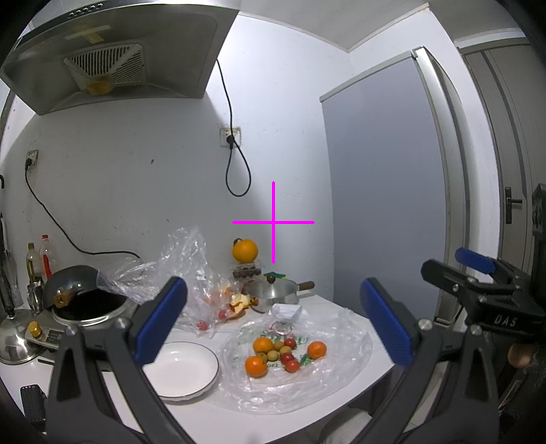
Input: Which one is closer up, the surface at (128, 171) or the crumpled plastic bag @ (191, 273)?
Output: the crumpled plastic bag @ (191, 273)
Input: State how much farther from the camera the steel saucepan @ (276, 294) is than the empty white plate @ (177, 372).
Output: 0.310m
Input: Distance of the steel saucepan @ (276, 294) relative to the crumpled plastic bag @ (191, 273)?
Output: 0.264m
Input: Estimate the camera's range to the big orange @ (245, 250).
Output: 0.752m
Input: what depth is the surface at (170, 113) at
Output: 0.727m
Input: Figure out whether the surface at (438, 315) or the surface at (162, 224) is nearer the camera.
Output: the surface at (438, 315)
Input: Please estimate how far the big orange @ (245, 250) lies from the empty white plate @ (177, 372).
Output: 0.495m
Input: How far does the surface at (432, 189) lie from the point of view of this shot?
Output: 0.452m
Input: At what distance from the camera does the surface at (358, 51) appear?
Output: 1.145m
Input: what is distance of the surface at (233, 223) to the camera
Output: 0.865m
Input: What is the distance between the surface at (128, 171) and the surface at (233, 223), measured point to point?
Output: 0.498m
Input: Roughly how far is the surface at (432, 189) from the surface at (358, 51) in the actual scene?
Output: 1.447m
